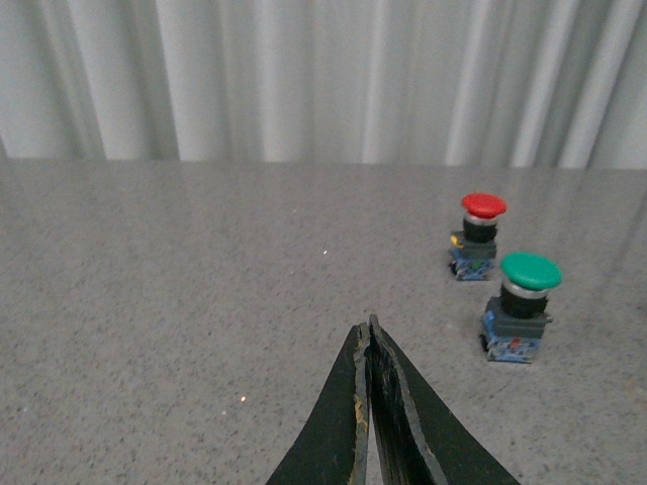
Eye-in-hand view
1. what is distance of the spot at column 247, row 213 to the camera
0.497 metres
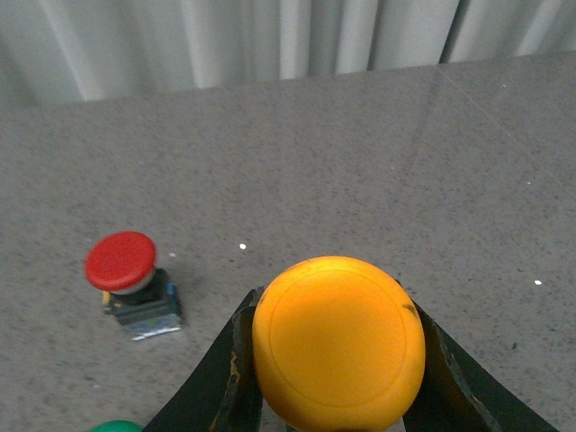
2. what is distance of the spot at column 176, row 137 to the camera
0.395 metres
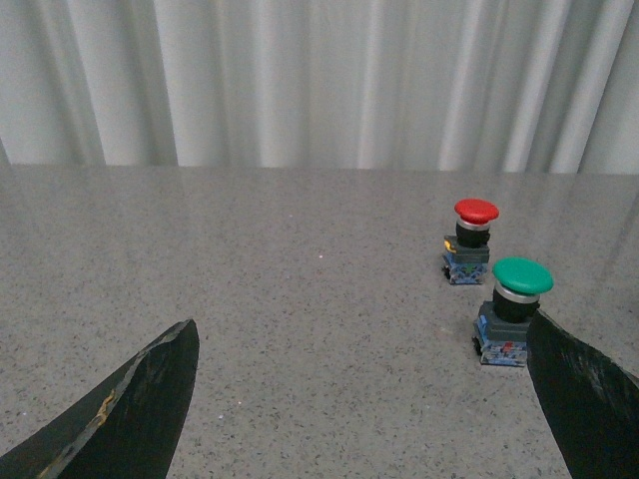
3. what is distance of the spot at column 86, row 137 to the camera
0.691 metres
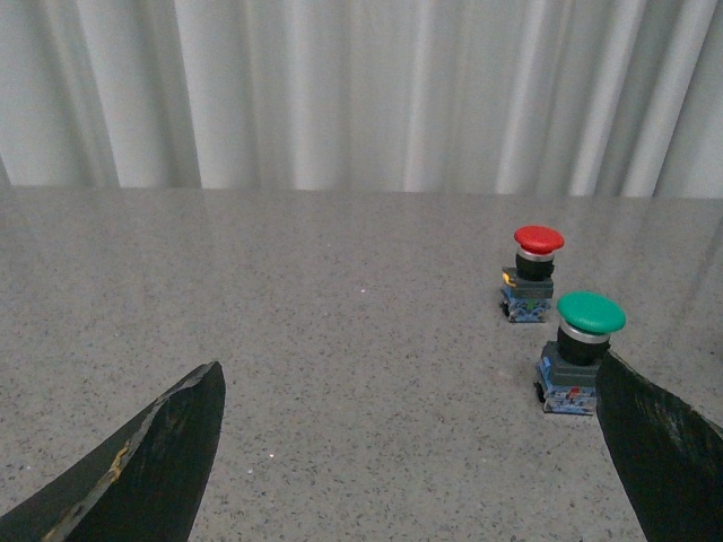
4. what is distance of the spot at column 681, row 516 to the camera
0.076 metres
